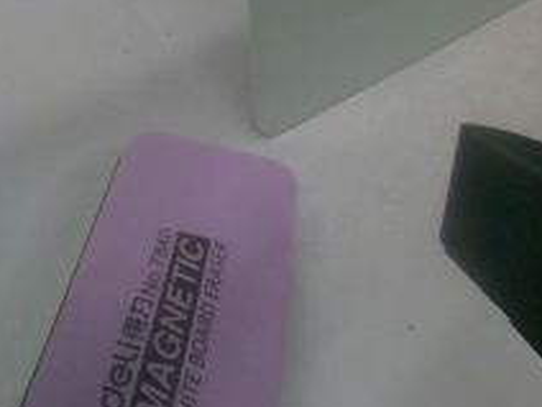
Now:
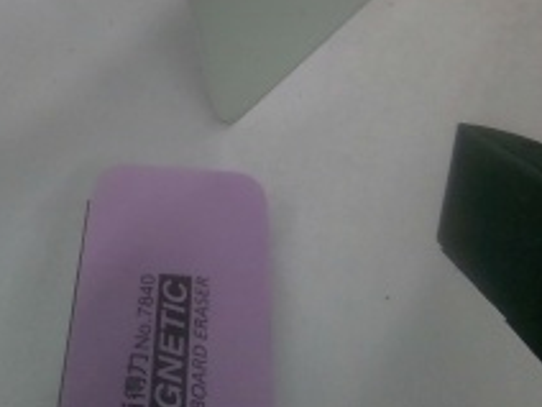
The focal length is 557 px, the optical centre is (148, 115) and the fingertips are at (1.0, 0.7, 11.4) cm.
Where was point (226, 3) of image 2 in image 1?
[284, 10]
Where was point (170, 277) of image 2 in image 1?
[188, 236]
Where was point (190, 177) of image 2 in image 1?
[223, 155]
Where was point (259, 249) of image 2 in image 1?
[283, 230]
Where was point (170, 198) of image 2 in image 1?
[200, 168]
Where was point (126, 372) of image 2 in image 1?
[128, 312]
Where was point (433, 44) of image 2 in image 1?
[482, 106]
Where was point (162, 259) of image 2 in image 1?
[183, 221]
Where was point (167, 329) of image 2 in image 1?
[177, 282]
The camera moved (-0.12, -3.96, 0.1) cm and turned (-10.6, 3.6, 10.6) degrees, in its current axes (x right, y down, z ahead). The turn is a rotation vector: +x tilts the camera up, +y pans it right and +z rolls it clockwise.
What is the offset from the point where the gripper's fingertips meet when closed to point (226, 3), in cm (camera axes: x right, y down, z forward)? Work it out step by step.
Same point in image 1: (284, 10)
Lens distortion: small
With the camera's turn undone = (284, 10) rotated by (10.6, -3.6, -10.6) degrees = (222, -121)
Shift in y = -121 - 3 = -124 px
Pixels from centre = -121 - 115 = -236 px
Depth = (focal length · move down - pixels from centre · move ahead) / shift = (557 · (-3.96) - (-236) · 0.1) / (-124) = (-2205.72 - (-23.6)) / (-124) = -2182.12 / (-124) = 17.6 cm
Right of the camera = (x - centre x) · depth / focal length = (226 - 148) · 17.6 / 557 = 2.5 cm
Down from the camera = (y - centre y) · depth / focal length = (3 - 115) · 17.6 / 557 = -3.5 cm
Offset = (right, down, depth) - fingertips = (2.5, -3.5, 17.6) - (1.0, 0.7, 11.4) = (1.5, -4.2, 6.2) cm
Would closing now pinch that exact spot? no
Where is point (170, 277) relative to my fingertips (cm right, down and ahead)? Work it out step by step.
Same point in image 1: (188, 236)
Lens distortion: small
With the camera's turn undone = (188, 236) rotated by (10.6, -3.6, -10.6) degrees = (164, 125)
Shift in y = 125 - 277 = -152 px
Pixels from centre = 125 - 115 = 10 px
Depth = (focal length · move down - pixels from centre · move ahead) / shift = (557 · (-3.96) - 10 · 0.1) / (-152) = (-2205.72 - 1) / (-152) = -2206.72 / (-152) = 14.5 cm
Right of the camera = (x - centre x) · depth / focal length = (170 - 148) · 14.5 / 557 = 0.6 cm
Down from the camera = (y - centre y) · depth / focal length = (277 - 115) · 14.5 / 557 = 4.2 cm
Offset = (right, down, depth) - fingertips = (0.6, 4.2, 14.5) - (1.0, 0.7, 11.4) = (-0.4, 3.5, 3.1) cm
Would closing now pinch that exact spot? no
